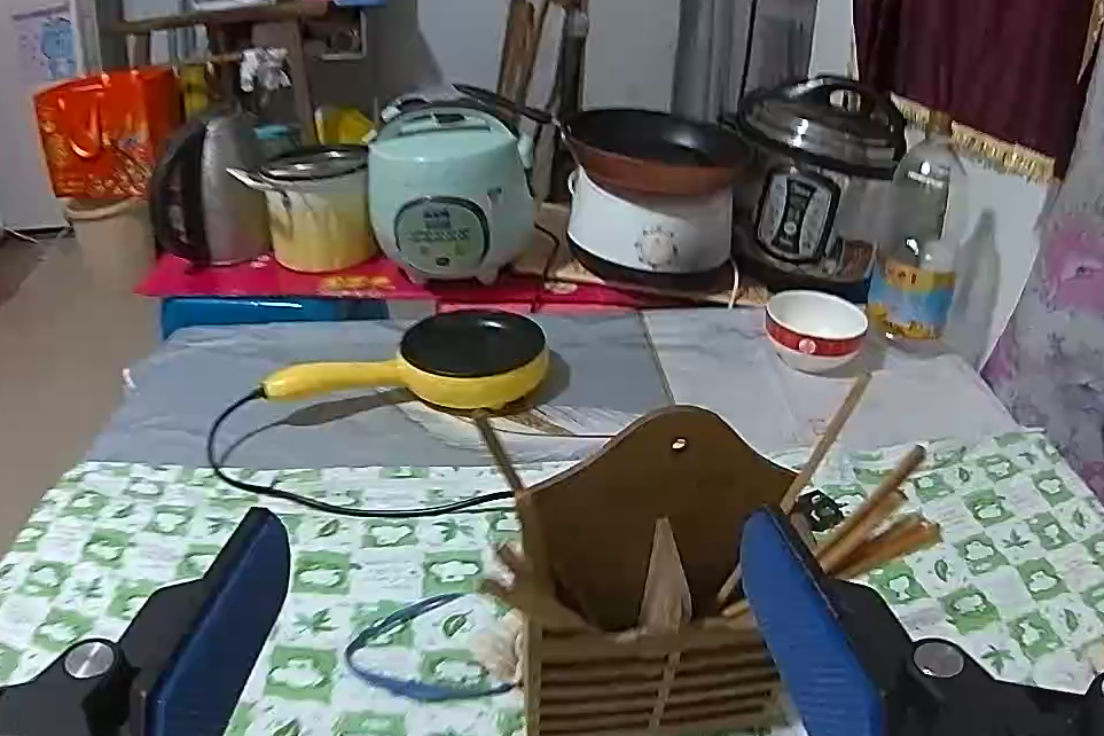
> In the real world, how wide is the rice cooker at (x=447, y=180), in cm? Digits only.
20.4
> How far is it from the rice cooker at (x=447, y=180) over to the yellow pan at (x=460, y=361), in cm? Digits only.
25.0
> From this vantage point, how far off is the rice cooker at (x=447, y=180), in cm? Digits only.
82.1
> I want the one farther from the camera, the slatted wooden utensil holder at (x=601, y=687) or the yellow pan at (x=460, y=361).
yellow pan
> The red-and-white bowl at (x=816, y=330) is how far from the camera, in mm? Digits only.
725
